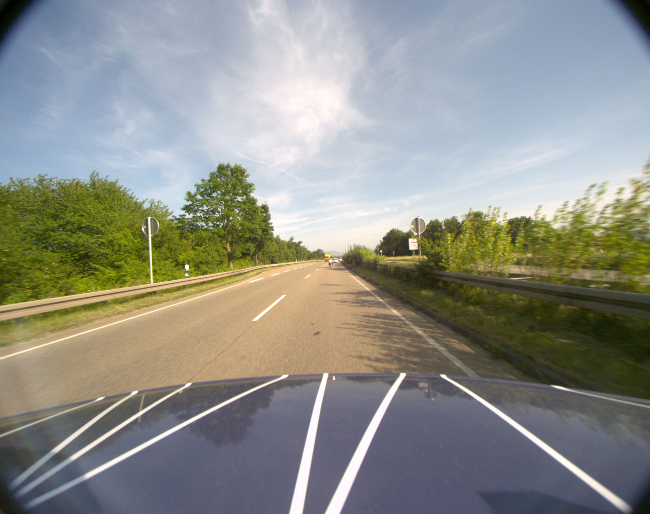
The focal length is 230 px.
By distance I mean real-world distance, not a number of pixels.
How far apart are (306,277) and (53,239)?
23.5m

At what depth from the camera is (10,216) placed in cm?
776

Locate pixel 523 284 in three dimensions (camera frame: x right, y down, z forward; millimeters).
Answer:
(4467, 574, 5160)

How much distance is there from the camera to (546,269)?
3.99 metres

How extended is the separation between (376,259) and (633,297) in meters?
15.5

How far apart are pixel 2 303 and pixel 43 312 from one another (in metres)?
4.48

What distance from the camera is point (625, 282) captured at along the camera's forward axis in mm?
3128

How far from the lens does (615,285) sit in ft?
10.7

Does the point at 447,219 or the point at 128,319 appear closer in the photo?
the point at 128,319

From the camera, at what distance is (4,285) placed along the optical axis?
7.46 meters

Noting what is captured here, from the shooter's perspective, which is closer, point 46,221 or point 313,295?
point 313,295

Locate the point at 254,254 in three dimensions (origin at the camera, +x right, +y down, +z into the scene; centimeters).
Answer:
(-1154, -76, 3678)

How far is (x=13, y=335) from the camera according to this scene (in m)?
4.98

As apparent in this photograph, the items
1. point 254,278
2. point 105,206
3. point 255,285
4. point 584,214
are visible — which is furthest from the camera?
point 105,206

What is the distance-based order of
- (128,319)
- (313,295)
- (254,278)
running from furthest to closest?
(254,278), (313,295), (128,319)

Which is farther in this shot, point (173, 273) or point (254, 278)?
point (254, 278)

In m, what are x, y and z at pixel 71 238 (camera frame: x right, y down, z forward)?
(-22.00, -1.81, 19.74)

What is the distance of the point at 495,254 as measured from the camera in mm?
5330

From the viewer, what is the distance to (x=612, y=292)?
3347 mm

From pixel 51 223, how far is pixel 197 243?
11.4 metres

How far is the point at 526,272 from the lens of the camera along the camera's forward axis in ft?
14.5

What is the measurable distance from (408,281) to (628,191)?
314 inches

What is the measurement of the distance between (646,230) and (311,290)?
1047 cm
